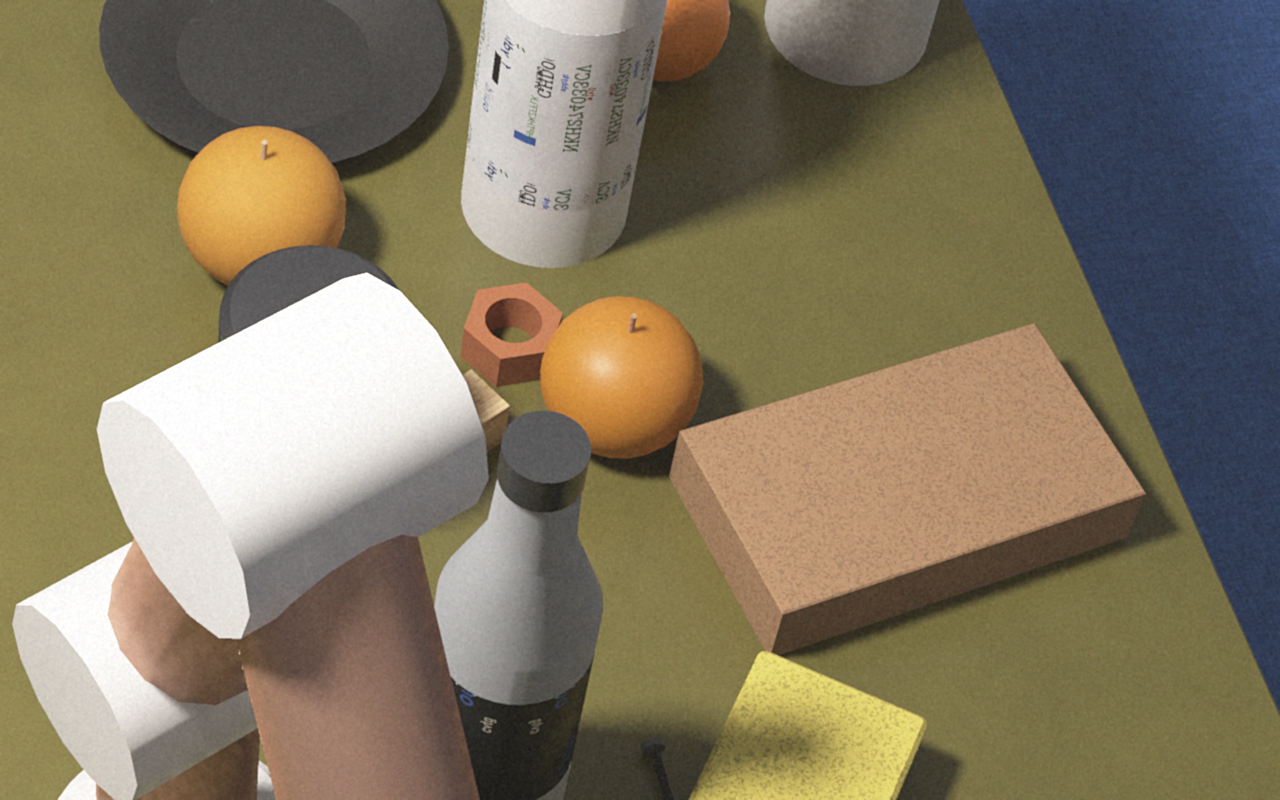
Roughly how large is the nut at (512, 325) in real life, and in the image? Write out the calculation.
True size ~ 4.8 cm
Edges: (492, 382), (527, 283)
Size in the image = sqrt((527 - 492)**2 + (382 - 283)**2) = 105 px
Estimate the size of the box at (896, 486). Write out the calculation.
True size ~ 17.9 cm
Edges: (709, 549), (1097, 419)
Size in the image = sqrt((1097 - 709)**2 + (549 - 419)**2) = 409 px
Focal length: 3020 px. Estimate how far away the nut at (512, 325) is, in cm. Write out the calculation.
Distance from the camera = focal length * true size / size in the image = 3020 * 4.8 / 105 = 138.1 cm
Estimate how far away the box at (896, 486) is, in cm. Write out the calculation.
Distance from the camera = focal length * true size / size in the image = 3020 * 17.9 / 409 = 132.2 cm
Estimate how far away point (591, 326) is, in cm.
125.7
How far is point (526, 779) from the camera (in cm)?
112.5
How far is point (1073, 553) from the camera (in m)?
1.290
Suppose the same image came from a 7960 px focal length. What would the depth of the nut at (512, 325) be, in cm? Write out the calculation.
Distance from the camera = focal length * true size / size in the image = 7960 * 4.8 / 105 = 363.9 cm
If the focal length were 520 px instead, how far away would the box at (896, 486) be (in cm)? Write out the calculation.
Distance from the camera = focal length * true size / size in the image = 520 * 17.9 / 409 = 22.8 cm
